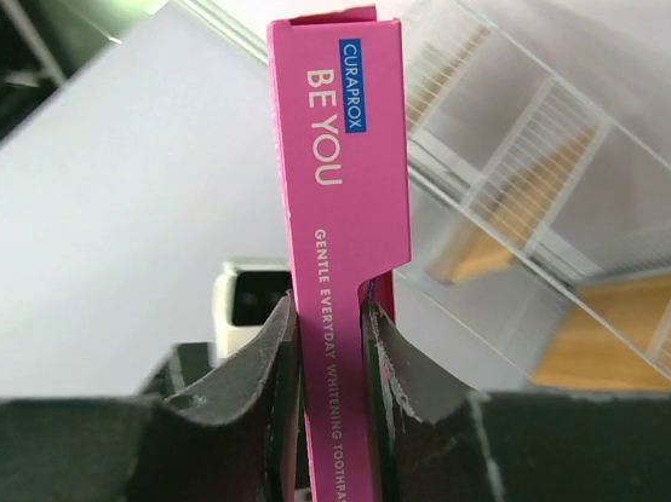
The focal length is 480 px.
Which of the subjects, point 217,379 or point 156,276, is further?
point 156,276

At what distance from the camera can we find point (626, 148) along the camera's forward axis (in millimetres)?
567

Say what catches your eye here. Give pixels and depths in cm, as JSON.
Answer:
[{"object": "shelf", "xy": [585, 339], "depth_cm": 68.8}, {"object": "hot pink toothpaste box", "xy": [345, 182], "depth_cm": 11.9}]

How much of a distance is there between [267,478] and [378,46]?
0.314 ft

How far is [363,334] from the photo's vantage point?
126mm

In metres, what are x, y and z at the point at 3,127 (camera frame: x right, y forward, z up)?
(-1.649, 2.329, 0.613)

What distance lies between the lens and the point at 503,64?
0.576 meters

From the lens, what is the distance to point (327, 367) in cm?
13.1

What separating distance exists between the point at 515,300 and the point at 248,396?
872mm

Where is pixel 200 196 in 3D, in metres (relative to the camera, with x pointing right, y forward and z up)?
(-0.232, 0.813, 0.094)

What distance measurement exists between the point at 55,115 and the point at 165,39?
0.774 feet

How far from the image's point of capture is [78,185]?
0.779m

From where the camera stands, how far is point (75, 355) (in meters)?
0.730

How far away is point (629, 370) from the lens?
1.882 feet

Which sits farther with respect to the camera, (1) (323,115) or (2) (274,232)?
(2) (274,232)

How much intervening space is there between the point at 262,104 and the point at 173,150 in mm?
180

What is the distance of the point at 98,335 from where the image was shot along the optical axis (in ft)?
2.433

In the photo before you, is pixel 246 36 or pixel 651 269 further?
pixel 246 36
